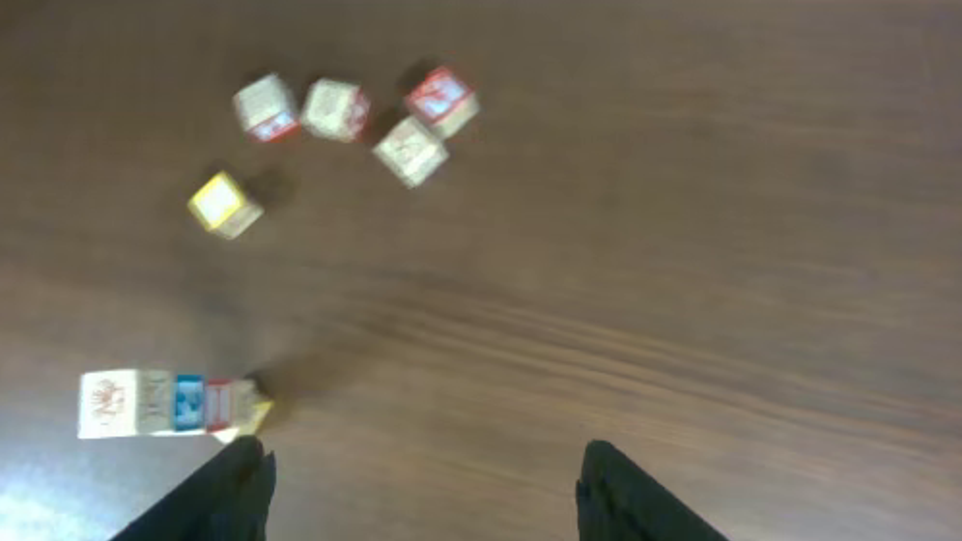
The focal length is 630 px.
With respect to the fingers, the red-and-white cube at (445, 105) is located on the right.
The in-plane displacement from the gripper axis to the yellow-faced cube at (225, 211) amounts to 5.4 in left and 3.5 in down.
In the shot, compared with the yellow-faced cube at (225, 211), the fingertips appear lower.
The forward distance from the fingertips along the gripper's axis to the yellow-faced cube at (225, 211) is 13.0 in.
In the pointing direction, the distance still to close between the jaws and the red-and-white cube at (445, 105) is 13.5 in.
